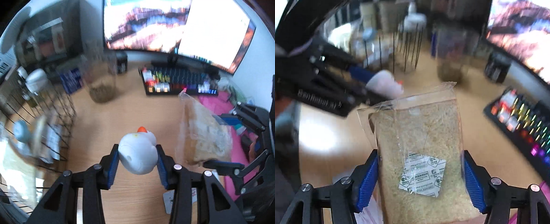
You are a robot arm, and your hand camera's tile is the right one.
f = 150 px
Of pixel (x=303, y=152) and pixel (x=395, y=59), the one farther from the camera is pixel (x=395, y=59).
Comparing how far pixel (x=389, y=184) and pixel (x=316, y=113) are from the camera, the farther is pixel (x=316, y=113).
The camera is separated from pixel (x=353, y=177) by 3.2 in.
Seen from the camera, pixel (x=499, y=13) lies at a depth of 8.1 in.
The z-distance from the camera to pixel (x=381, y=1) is 17.5 in.
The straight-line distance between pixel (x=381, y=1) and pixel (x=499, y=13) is 17.7 in.
